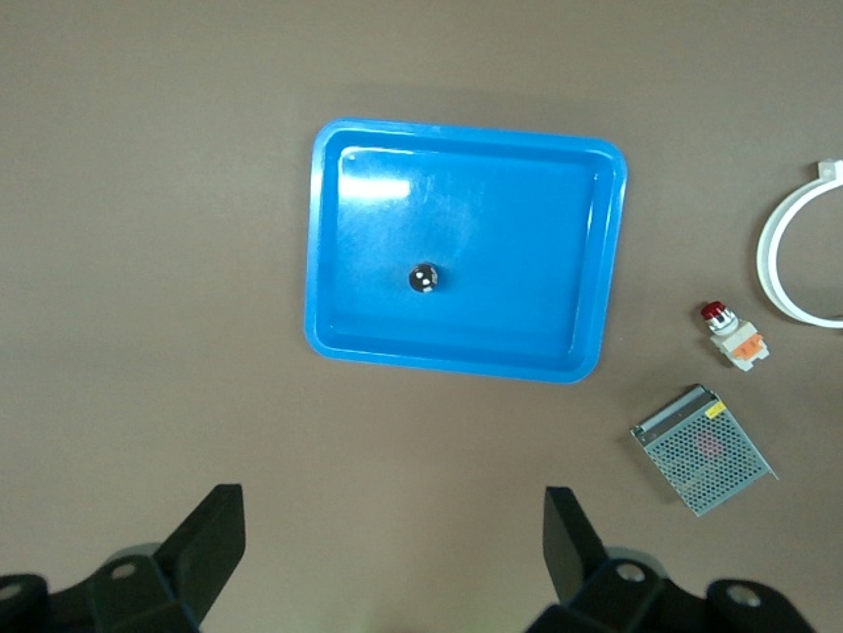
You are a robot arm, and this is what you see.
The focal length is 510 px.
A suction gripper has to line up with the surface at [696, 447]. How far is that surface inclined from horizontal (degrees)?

1°

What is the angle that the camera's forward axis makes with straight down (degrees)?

11°

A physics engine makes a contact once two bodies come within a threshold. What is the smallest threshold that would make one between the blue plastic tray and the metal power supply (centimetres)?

9.3 centimetres

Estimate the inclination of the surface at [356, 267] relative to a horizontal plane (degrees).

0°

